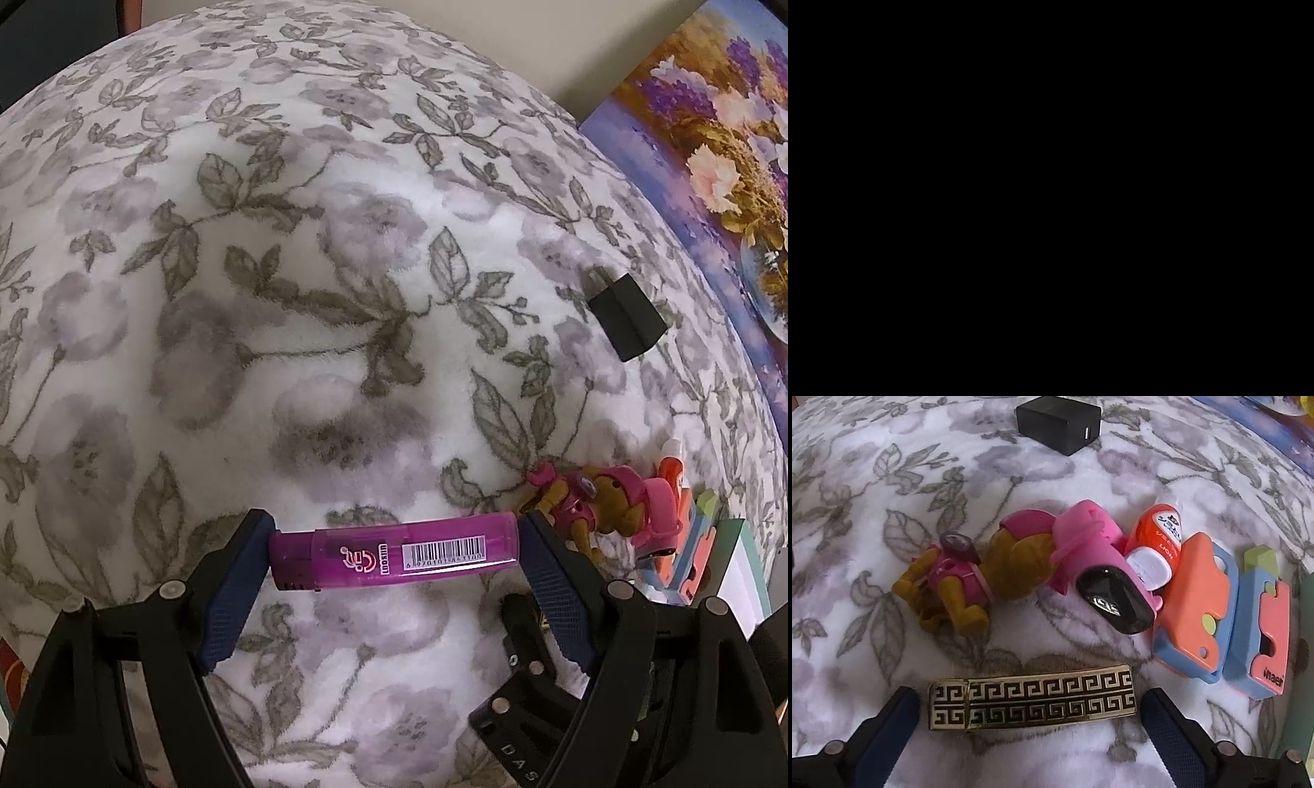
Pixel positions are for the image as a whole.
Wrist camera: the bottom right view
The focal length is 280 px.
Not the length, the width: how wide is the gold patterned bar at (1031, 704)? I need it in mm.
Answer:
21 mm
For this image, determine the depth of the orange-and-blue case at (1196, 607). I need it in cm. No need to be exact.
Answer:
11 cm
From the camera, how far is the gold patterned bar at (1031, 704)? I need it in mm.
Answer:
107 mm
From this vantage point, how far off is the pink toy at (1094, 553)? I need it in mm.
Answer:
79 mm
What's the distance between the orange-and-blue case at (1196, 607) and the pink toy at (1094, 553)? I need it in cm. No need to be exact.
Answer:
6 cm
